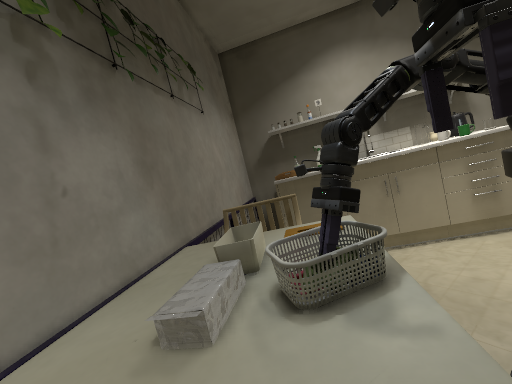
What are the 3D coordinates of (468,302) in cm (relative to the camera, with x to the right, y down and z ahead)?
(123.8, 64.4, 135.7)

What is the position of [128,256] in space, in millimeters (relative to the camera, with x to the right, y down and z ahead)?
(-469, 237, 857)

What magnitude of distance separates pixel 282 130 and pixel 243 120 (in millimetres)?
553

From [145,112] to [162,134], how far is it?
141 millimetres

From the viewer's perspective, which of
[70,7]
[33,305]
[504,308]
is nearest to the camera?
[33,305]

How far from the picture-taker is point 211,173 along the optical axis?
182.3 cm

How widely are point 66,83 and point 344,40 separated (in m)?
2.82

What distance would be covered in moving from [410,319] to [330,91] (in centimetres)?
280.9

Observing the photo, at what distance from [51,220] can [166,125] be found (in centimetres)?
83.3

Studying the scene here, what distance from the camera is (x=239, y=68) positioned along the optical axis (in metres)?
2.88

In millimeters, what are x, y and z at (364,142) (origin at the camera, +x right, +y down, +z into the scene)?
(1230, -561, 2642)

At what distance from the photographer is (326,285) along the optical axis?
18.38 inches

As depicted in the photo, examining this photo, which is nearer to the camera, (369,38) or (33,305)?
(33,305)

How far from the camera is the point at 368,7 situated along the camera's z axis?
2.55m

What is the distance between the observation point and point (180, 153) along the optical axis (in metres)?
1.41

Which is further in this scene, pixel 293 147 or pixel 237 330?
pixel 293 147

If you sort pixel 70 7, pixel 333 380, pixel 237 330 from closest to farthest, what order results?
pixel 333 380, pixel 237 330, pixel 70 7

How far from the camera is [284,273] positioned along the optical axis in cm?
44.7

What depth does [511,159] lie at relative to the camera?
2.086ft

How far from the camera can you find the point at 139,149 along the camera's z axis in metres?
1.05

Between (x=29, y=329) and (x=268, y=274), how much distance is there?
0.57m

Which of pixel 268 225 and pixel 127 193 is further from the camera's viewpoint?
pixel 268 225

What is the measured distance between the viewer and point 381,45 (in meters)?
2.57
